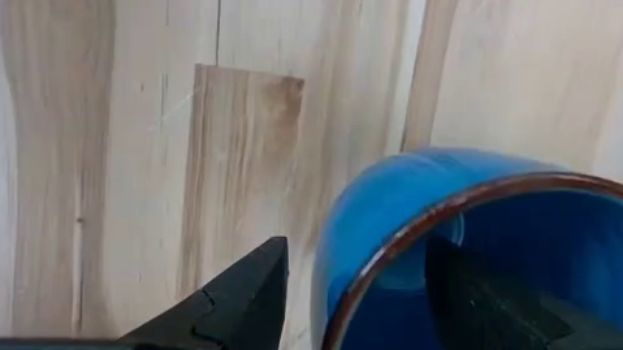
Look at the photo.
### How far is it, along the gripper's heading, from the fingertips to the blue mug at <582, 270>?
about 0.2 inches

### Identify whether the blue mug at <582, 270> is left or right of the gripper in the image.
right

